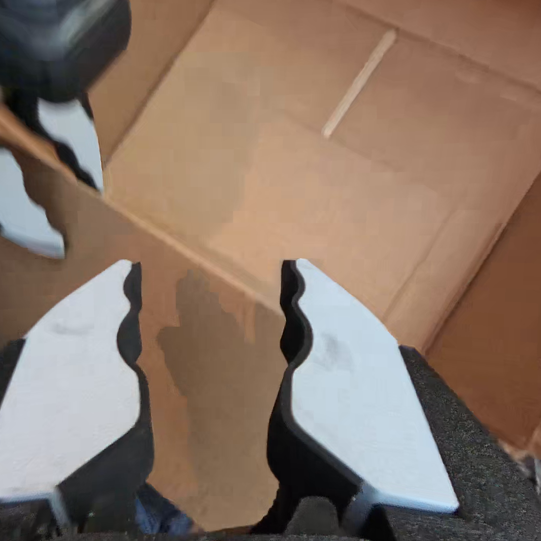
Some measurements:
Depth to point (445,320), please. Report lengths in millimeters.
It's roughly 417mm from the lens.
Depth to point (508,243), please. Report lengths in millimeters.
It's roughly 404mm from the lens.
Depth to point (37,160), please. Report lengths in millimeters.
It's roughly 222mm from the lens.
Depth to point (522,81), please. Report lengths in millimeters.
It's roughly 465mm from the lens.
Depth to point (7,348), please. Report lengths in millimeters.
It's roughly 79mm from the lens.
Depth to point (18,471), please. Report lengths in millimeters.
It's roughly 57mm from the lens.
